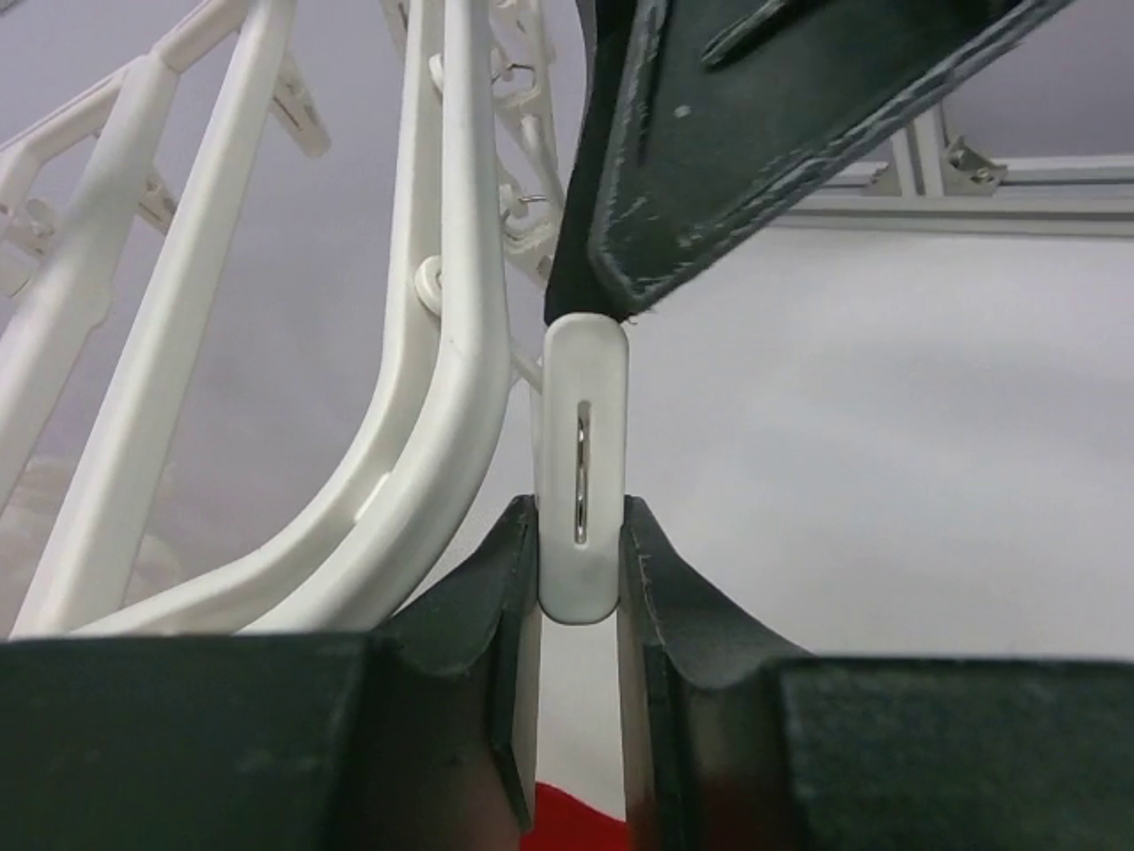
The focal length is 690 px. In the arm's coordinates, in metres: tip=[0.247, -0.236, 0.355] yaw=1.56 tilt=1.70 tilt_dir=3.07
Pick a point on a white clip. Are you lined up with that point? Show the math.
White clip: pixel (580, 477)
Where the gripper would land if lowered straight down: (580, 515)
Error right in the image ~ 0.011 m
Error up in the image ~ -0.012 m, after correcting for the viewing angle (in raw pixels, the point is above the landing spot)
Image right, in the arm's axes = (cos(yaw), sin(yaw)) = (cos(1.56), sin(1.56)) = (0.011, 1.000)
Image up, in the arm's axes = (-sin(yaw), cos(yaw)) = (-1.000, 0.011)
Move = error right * image right + error up * image up = 0.011 * (0.011, 1.000) + (-0.012) * (-1.000, 0.011) = (0.012, 0.011) m
Goal = tip + move = (0.247, -0.236) + (0.012, 0.011) = (0.259, -0.225) m
Length of the move = sqrt(0.012**2 + 0.011**2) = 0.016 m
Lined up (within 0.02 m)? 0.016 < 0.02, so yes
